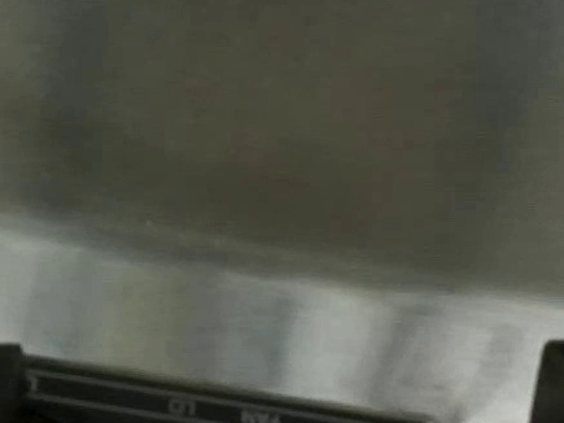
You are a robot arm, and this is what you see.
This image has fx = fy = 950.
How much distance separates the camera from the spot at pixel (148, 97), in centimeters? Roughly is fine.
It's 16 cm away.

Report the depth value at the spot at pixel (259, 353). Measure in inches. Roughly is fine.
Somewhere near 7 in.

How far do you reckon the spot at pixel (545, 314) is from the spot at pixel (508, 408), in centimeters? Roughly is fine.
It's about 2 cm.

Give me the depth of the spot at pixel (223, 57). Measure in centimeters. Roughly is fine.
It's roughly 16 cm from the lens.

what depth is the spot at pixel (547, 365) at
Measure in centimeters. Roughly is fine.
Estimated at 17 cm.

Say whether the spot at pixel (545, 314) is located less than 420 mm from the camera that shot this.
Yes.

